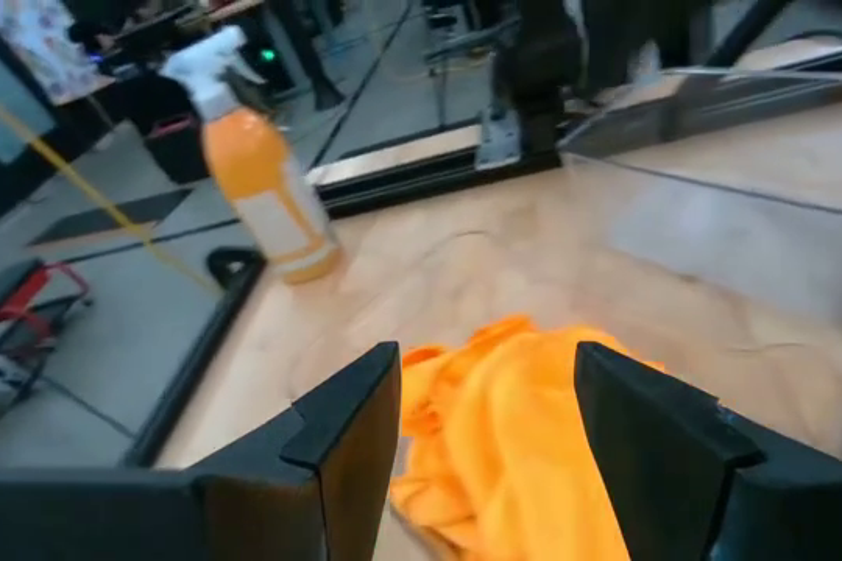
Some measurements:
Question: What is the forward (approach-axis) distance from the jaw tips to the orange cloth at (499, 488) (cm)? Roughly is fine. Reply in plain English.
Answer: 10 centimetres ahead.

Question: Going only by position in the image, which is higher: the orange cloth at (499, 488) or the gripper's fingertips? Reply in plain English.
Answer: In the image, the gripper's fingertips appear higher than the orange cloth at (499, 488).

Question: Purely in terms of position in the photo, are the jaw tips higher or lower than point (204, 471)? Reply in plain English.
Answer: The jaw tips are higher in the photo.

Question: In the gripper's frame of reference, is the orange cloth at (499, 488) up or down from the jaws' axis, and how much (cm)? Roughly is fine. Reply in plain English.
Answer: Go 12 centimetres down.

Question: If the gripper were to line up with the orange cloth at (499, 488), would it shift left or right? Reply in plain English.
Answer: Right, as far as I can tell.

